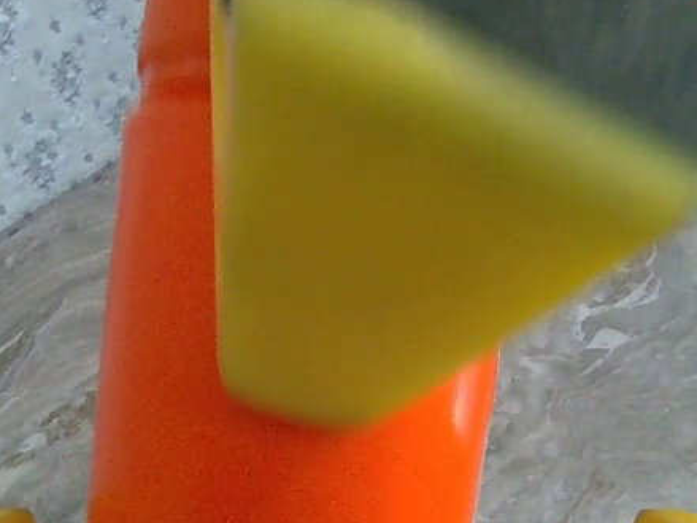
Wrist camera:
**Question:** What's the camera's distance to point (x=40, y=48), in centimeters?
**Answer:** 56.3 centimeters

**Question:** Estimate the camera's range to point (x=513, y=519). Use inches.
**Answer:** 13.4 inches

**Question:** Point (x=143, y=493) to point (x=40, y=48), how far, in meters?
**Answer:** 0.600 meters

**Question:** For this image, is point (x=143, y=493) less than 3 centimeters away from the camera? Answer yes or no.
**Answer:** no

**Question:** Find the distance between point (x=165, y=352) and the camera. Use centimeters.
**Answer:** 6.4 centimeters

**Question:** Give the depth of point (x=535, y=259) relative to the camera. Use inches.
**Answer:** 1.7 inches

